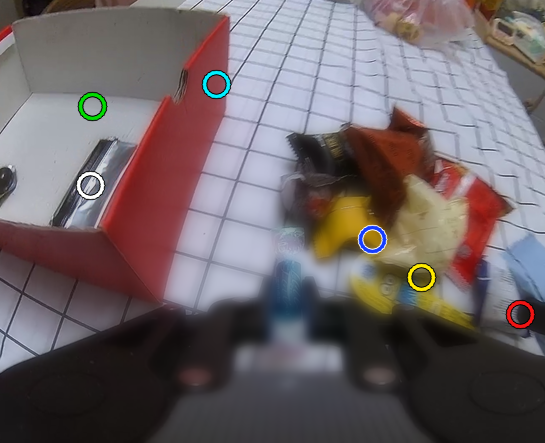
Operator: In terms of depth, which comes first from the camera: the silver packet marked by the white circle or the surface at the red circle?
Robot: the surface at the red circle
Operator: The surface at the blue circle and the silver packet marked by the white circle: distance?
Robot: ~221 millimetres
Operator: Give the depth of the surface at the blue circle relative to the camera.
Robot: ~225 millimetres
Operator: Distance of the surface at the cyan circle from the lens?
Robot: ~239 millimetres
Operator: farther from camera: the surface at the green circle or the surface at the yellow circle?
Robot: the surface at the green circle
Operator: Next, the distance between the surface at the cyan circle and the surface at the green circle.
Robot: ~163 millimetres
